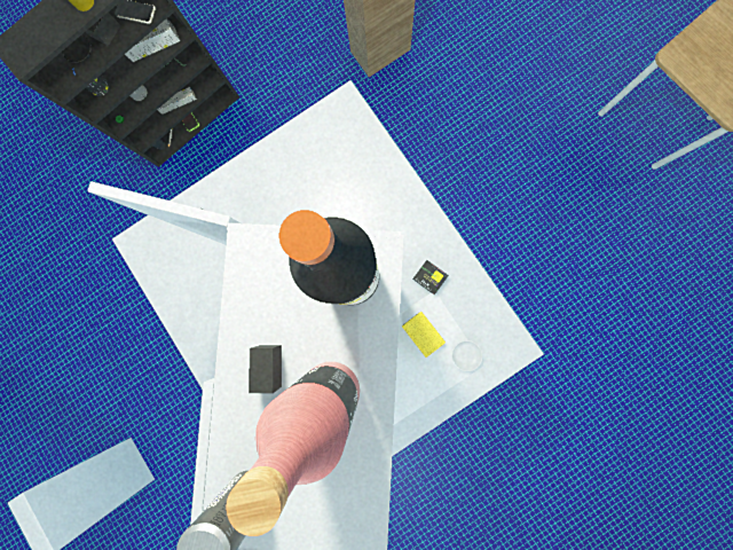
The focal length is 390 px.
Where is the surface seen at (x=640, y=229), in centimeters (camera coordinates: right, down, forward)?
(137.9, -22.7, 197.3)

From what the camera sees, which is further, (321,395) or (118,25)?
(118,25)

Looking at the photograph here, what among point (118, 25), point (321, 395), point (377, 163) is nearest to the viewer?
point (321, 395)

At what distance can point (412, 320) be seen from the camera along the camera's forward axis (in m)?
1.144

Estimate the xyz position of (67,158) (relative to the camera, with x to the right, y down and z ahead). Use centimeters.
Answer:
(-164.8, -64.0, 216.0)

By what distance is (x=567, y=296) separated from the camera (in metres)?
1.964

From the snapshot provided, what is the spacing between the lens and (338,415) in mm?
327

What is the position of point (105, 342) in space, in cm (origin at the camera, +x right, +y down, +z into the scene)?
(-136.9, 35.2, 206.4)

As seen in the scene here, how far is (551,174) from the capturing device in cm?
201.9

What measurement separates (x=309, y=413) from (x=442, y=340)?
872mm

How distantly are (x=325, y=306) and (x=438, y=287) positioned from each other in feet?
2.231

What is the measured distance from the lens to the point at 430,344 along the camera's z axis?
1.136 metres

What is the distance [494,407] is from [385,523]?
1601 mm

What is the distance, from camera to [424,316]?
3.751 feet

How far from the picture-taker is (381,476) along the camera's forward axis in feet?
1.643

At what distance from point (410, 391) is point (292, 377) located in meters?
0.708

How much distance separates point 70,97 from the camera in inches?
58.55

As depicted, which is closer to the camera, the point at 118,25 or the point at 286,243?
the point at 286,243

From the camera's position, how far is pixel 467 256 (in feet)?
3.870

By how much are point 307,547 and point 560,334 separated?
178.7cm

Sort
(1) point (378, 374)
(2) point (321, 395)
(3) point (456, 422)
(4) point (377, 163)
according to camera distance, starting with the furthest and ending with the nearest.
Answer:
(3) point (456, 422) → (4) point (377, 163) → (1) point (378, 374) → (2) point (321, 395)

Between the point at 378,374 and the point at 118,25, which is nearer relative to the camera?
the point at 378,374

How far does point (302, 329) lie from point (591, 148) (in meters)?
2.076
